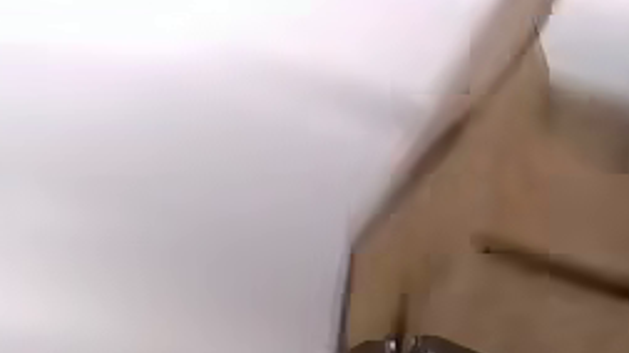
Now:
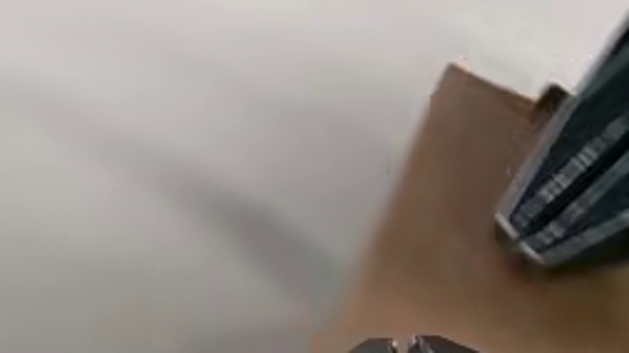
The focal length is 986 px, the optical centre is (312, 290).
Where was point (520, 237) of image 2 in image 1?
moved
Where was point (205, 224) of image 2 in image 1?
hidden
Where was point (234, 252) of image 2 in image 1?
hidden
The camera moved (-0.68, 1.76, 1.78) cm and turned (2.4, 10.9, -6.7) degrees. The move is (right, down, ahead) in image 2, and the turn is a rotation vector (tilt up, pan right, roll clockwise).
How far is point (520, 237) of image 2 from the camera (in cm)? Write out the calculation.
Same point in image 1: it moved, so can't triangulate
Estimated depth ≈ 12.4 cm
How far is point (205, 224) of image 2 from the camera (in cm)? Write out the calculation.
Same point in image 1: hidden, so can't triangulate
Estimated depth ≈ 21.2 cm
